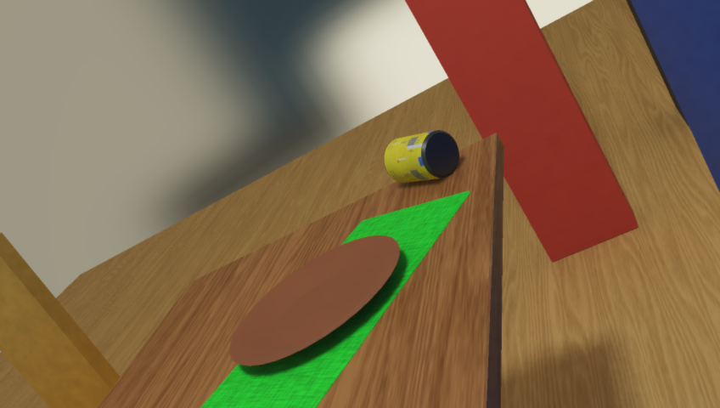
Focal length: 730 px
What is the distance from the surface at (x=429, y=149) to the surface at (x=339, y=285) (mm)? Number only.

265

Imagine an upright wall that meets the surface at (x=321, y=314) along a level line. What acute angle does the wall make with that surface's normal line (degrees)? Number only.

0

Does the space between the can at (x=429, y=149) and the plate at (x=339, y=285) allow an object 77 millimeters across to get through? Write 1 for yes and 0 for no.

1

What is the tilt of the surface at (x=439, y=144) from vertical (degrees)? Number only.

0

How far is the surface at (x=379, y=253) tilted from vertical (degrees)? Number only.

69

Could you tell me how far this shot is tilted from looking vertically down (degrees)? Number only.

74

